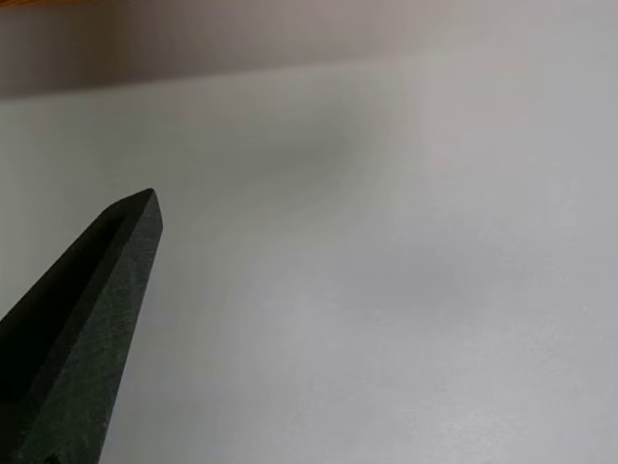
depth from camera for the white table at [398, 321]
Its depth is about 10.8 in.

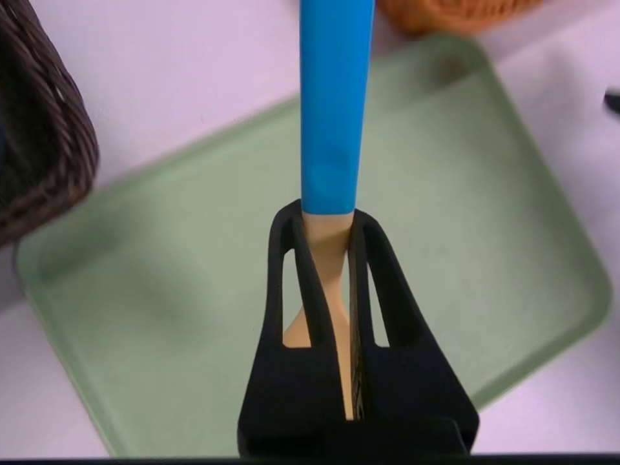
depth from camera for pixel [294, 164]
Its depth is about 12.4 in.

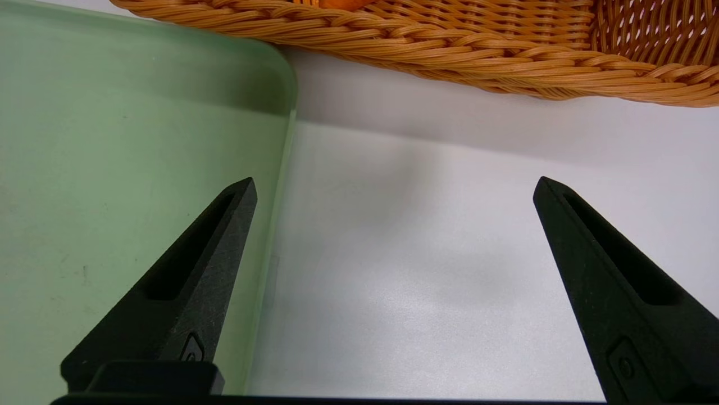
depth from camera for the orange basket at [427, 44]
Its depth is about 5.7 in.

